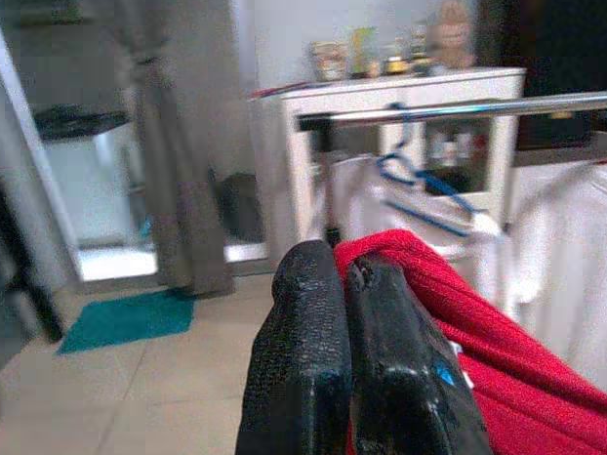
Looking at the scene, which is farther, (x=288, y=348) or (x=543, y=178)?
(x=543, y=178)

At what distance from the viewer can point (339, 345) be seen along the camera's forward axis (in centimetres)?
6.1

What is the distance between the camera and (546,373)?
0.314ft

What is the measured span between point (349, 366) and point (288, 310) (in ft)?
0.05

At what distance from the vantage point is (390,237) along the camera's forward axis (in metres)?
0.10

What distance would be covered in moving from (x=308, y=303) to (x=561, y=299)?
2.496 feet

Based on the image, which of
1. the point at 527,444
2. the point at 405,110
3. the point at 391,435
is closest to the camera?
the point at 391,435

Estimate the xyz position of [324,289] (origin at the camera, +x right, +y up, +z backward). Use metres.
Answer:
(0.004, -0.011, -0.071)

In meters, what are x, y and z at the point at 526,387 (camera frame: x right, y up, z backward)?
(0.055, -0.039, -0.096)

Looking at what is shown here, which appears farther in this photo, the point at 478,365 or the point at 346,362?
the point at 478,365

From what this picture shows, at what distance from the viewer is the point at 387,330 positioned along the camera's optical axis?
0.211ft

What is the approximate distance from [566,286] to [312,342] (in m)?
0.76

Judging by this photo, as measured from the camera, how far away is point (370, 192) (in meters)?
0.61

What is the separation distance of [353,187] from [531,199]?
0.31 m

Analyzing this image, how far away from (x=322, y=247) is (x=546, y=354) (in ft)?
0.21

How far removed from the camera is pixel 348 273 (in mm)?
82

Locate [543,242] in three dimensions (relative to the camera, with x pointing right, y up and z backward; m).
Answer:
(0.409, -0.026, -0.671)

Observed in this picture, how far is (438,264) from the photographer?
0.11 meters

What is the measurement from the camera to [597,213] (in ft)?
1.98

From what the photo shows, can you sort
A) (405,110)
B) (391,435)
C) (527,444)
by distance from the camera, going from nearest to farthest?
1. (391,435)
2. (527,444)
3. (405,110)

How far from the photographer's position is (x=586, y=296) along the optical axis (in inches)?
25.44

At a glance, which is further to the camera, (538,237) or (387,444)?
(538,237)
